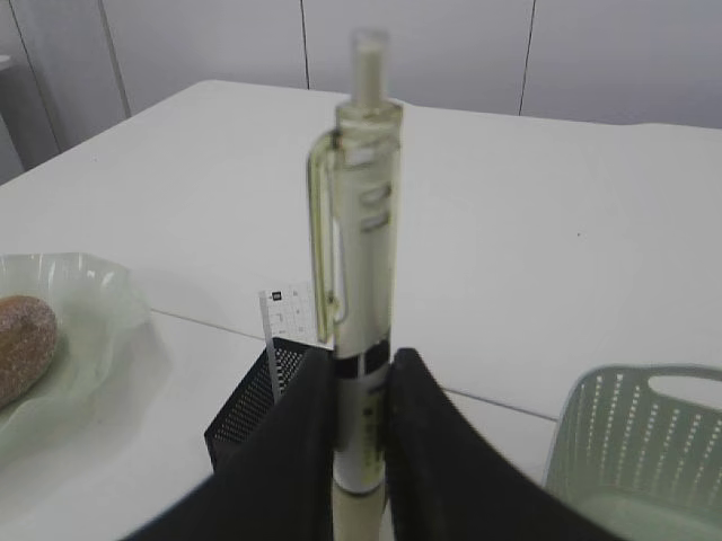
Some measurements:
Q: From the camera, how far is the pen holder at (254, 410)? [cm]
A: About 29 cm from the camera.
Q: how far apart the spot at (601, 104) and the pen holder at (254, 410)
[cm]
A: Just about 82 cm.
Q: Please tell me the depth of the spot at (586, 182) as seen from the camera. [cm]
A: 69 cm, roughly.
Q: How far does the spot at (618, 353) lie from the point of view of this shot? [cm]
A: The spot at (618, 353) sits about 44 cm away.
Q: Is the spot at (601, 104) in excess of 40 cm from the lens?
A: yes
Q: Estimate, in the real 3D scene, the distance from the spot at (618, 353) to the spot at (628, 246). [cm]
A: approx 16 cm
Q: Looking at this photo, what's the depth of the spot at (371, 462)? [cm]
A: It's roughly 12 cm from the lens.
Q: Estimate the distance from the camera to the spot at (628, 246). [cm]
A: The depth is 57 cm.
